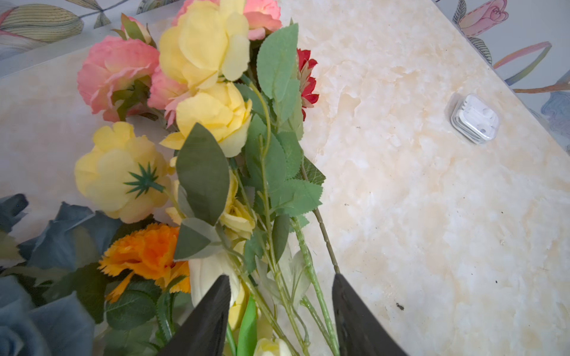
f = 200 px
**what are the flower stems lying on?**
a pale mottled surface

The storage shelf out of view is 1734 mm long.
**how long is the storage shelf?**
1734 mm

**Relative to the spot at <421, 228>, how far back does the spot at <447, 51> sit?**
About 9.4 centimeters further away.

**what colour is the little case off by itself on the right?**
The little case is white.

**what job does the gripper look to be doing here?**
It looks to be picking up or sorting artificial flowers.

